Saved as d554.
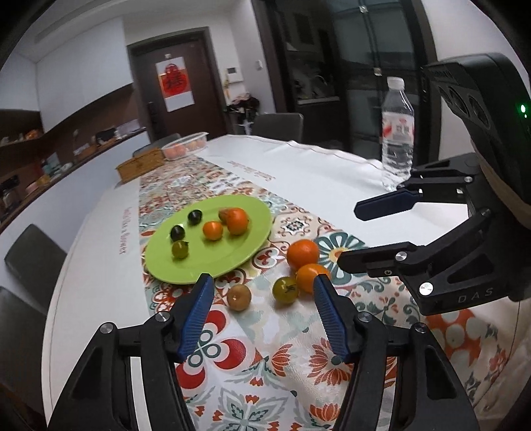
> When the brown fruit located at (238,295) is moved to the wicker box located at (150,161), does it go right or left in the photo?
Left
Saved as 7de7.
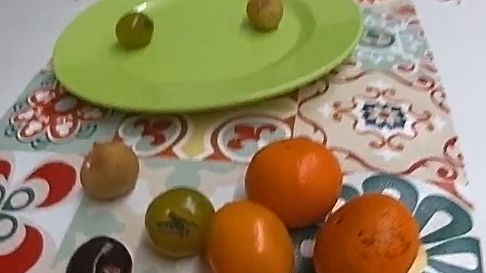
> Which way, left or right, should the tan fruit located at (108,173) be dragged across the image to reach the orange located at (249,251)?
Right
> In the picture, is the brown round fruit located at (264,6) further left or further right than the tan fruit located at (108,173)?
Right
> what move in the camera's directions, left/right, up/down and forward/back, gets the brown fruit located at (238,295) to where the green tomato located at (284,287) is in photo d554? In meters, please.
0.047 m right / 0.010 m up / 0.003 m back
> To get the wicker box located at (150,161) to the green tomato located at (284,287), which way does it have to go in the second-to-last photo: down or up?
Down
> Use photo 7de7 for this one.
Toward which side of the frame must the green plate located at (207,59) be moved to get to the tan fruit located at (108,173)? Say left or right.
Left
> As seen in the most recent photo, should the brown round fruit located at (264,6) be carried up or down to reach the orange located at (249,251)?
Down
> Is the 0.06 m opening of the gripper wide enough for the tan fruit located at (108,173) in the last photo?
Yes
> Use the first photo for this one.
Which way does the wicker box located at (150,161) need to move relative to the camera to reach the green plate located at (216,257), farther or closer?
Closer
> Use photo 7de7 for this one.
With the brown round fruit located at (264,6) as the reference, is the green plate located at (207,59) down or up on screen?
Down
